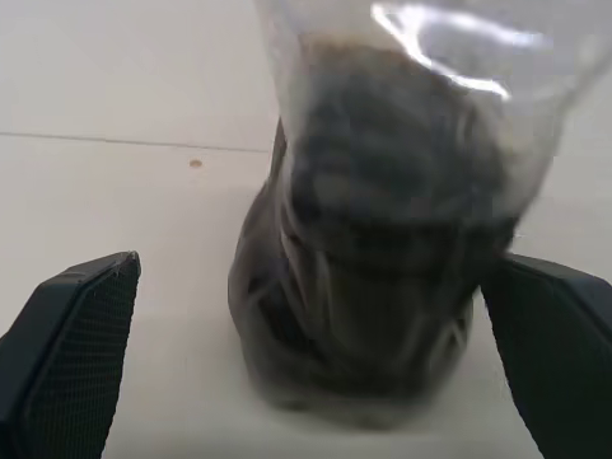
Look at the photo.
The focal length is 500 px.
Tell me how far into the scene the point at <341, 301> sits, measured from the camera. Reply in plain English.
I'd estimate 8cm.
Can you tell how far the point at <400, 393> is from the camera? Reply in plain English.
Roughly 10cm.
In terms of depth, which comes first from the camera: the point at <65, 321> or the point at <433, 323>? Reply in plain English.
The nearer one is the point at <65, 321>.
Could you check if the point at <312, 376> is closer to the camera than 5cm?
No.
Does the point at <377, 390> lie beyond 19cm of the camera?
No.
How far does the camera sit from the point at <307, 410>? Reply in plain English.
It's 10cm away.
